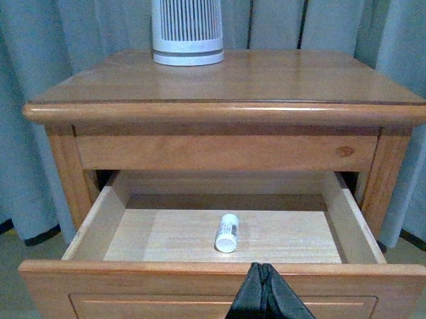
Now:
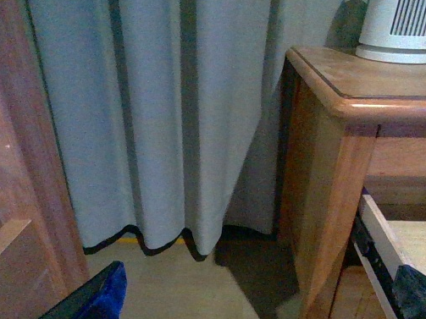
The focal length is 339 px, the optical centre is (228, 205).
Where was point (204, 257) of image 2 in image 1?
hidden
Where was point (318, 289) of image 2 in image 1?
out of view
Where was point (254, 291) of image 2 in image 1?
hidden
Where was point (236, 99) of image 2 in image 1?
hidden
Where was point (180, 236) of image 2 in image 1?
hidden
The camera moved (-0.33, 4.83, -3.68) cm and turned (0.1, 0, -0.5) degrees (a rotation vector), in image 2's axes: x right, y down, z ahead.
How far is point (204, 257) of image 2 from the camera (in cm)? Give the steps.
Same point in image 1: hidden, so can't triangulate
Depth: about 88.2 cm
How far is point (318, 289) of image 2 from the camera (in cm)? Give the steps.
Same point in image 1: out of view, so can't triangulate
Depth: about 49.7 cm
